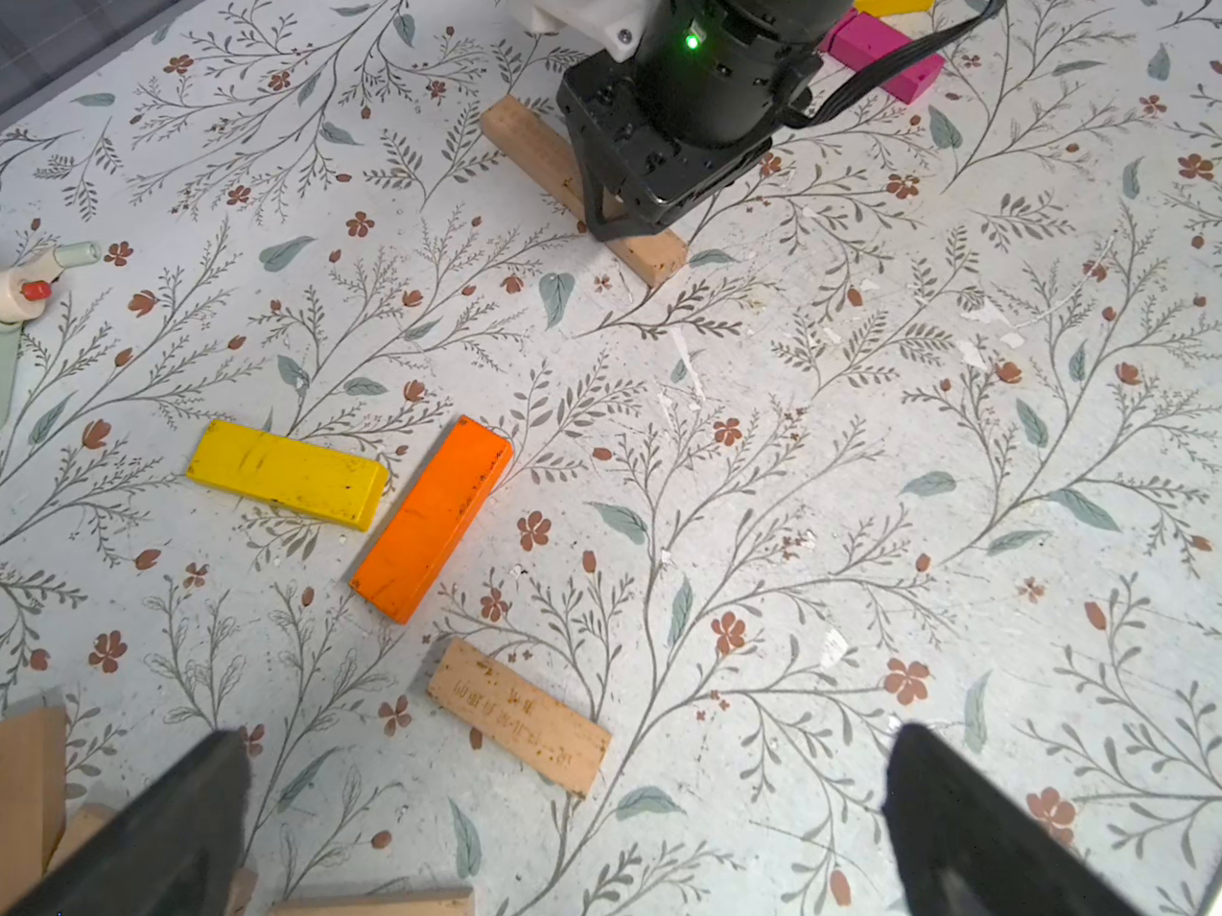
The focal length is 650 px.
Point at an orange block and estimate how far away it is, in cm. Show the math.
Position in the image: (443, 501)
Edge pixels: (403, 499), (461, 537)
Apparent span = √((461 - 403)² + (537 - 499)²) = 69 px
True span ≈ 3.1 cm
Distance = focal length · true span / apparent span = 650 · 3.1 / 69 = 29.2 cm
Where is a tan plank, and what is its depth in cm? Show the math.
Position in the image: (527, 720)
Edge pixels: (440, 666), (599, 768)
Apparent span = √((599 - 440)² + (768 - 666)²) = 189 px
True span ≈ 7.2 cm
Distance = focal length · true span / apparent span = 650 · 7.2 / 189 = 24.8 cm
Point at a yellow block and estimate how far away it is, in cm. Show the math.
Position in the image: (246, 460)
Edge pixels: (199, 447), (379, 499)
Apparent span = √((379 - 199)² + (499 - 447)²) = 187 px
True span ≈ 9.2 cm
Distance = focal length · true span / apparent span = 650 · 9.2 / 187 = 32.0 cm
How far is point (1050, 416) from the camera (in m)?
0.31
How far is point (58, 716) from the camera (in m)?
0.27
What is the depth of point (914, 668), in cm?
26.9
